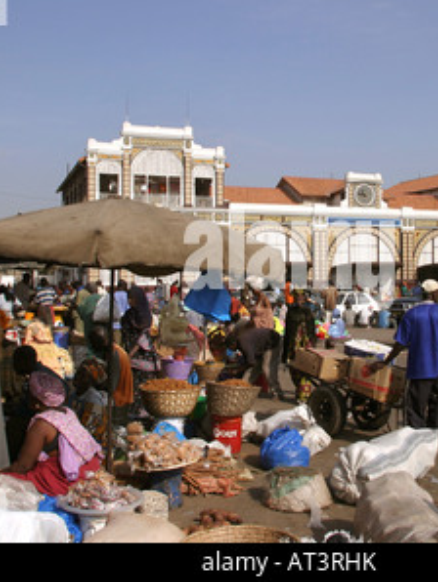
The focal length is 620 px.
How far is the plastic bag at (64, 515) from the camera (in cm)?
412.1
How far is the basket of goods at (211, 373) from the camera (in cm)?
822.7
